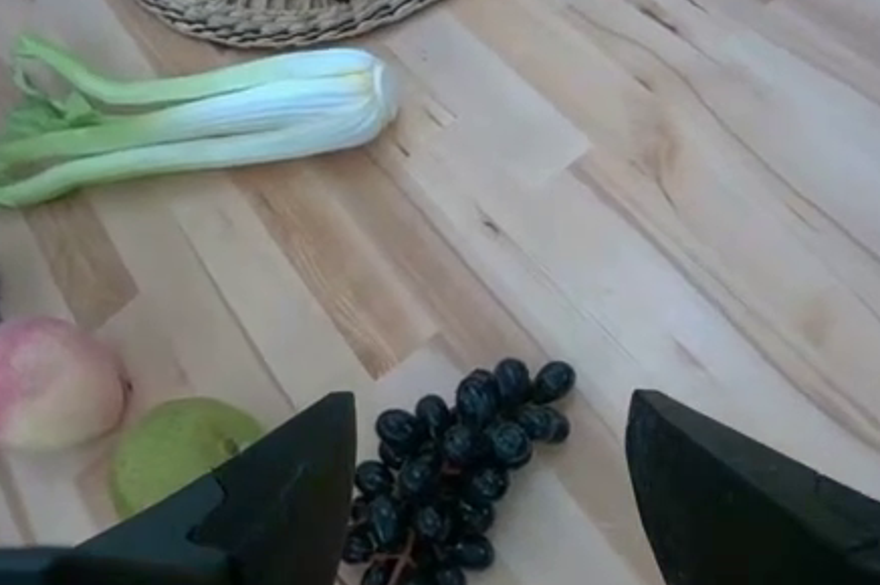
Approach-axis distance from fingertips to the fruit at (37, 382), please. 20.0 centimeters from the fingertips.
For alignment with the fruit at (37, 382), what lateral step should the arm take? Maybe 21.4 centimeters left.
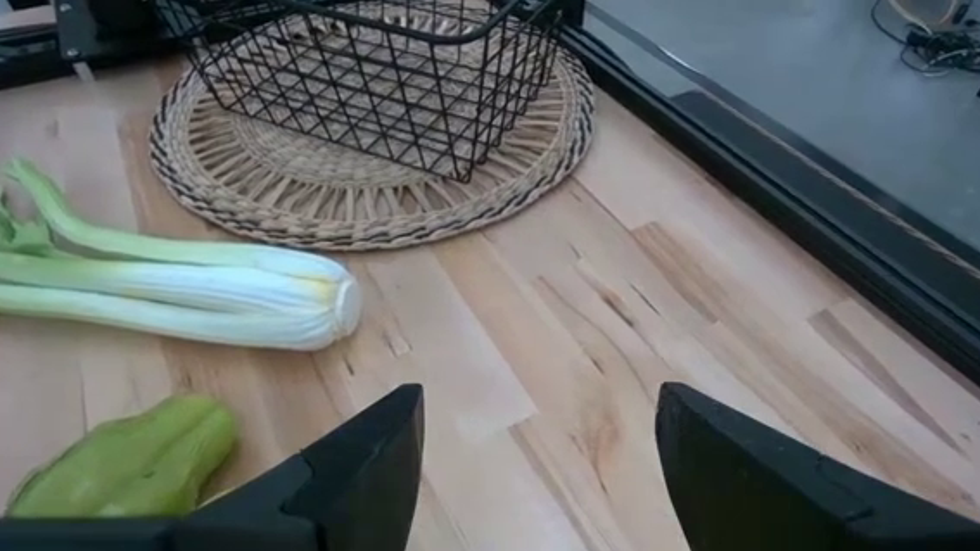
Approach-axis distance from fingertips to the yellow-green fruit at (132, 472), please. 9.6 centimeters from the fingertips.
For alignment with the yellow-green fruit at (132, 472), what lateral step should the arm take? Maybe 16.0 centimeters left.
